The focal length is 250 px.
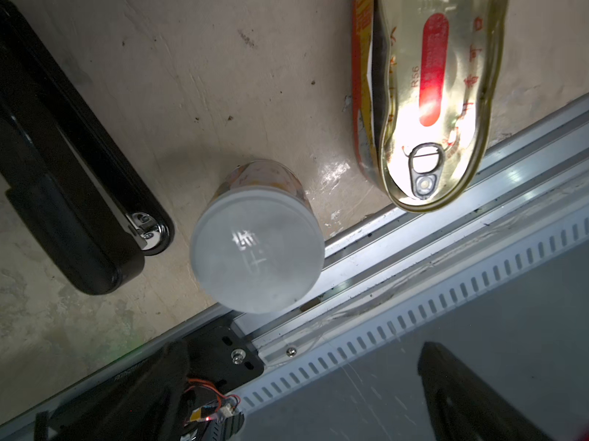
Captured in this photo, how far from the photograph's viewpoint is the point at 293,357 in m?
0.24

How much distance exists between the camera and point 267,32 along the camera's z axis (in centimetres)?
14.6

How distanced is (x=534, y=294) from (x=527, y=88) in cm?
19.4

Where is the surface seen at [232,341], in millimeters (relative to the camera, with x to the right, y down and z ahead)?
(-53, 98, 221)

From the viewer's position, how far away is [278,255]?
0.394 feet

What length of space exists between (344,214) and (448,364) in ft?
0.42

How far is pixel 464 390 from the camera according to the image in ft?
0.23

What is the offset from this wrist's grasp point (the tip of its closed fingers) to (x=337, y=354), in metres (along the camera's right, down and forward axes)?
(0.039, 0.078, 0.152)

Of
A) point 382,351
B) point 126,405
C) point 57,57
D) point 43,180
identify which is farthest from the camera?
point 382,351

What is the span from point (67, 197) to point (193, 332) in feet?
0.47

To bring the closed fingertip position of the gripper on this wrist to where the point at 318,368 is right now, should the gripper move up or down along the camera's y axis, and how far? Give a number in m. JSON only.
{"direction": "down", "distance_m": 0.092}

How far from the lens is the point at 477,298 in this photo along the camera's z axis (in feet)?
0.78

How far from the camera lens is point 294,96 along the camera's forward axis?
6.30 inches

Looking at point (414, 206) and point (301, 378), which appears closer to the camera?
point (414, 206)

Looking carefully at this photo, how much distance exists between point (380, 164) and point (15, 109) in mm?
179

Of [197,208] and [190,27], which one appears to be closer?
[190,27]

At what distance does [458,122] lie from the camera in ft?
0.44

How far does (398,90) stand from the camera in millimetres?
125

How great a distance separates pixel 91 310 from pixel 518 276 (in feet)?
1.26

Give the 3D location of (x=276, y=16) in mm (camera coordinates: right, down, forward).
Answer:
(-10, -112, 143)

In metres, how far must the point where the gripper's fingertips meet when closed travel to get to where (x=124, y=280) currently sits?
0.11

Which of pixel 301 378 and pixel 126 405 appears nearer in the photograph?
pixel 126 405

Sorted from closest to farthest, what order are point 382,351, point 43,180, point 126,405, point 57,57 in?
1. point 126,405
2. point 43,180
3. point 57,57
4. point 382,351

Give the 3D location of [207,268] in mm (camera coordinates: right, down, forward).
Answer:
(-40, 21, 118)

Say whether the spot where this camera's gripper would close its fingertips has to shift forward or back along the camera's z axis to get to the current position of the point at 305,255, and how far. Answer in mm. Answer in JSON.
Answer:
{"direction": "forward", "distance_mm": 26}

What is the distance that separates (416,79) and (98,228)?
0.18 m

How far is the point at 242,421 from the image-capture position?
0.881 ft
